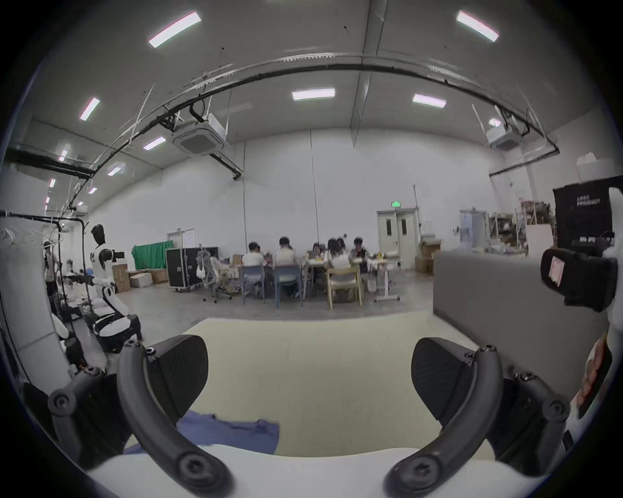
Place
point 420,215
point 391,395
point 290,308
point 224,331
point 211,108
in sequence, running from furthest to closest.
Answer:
1. point 420,215
2. point 211,108
3. point 290,308
4. point 224,331
5. point 391,395

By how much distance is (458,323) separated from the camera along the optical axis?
0.886 metres

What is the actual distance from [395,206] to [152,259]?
397.48 inches

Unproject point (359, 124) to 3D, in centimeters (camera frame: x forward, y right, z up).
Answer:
(455.9, 143.4, 373.9)

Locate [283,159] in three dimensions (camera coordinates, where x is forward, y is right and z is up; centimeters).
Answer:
(608.2, -100.1, 326.4)

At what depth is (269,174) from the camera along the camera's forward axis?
20.095 ft

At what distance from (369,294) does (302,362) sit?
311.0 cm

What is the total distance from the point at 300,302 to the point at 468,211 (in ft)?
24.540

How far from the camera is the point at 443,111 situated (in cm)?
409.1

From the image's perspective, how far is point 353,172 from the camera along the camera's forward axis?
19.494ft

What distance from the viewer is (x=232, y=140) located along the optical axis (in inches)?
231.77

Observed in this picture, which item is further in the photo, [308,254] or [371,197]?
[371,197]

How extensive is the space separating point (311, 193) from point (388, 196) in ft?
8.822

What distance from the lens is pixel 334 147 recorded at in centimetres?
596.2

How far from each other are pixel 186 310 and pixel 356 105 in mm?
6843

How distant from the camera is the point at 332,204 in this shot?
6.010 m

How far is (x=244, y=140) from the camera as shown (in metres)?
6.123

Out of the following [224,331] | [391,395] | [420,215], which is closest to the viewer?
[391,395]

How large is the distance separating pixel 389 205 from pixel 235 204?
5.508m

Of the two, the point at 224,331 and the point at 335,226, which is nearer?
the point at 224,331

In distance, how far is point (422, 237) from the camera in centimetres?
576.8

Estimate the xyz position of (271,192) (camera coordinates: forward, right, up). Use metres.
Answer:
(6.132, -1.399, 1.995)

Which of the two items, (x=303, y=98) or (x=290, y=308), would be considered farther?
(x=303, y=98)
